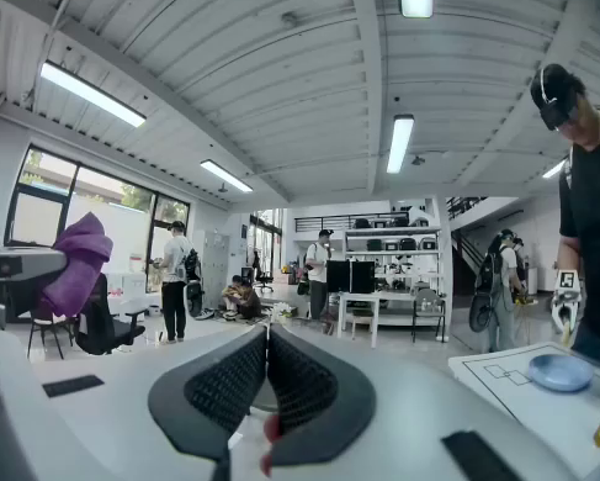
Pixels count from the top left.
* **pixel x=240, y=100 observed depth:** 1.68 m
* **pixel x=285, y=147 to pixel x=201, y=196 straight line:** 2.63 m
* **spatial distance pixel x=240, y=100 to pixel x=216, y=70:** 0.45 m
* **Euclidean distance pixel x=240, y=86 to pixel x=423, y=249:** 3.85 m
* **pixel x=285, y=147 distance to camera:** 2.64 m
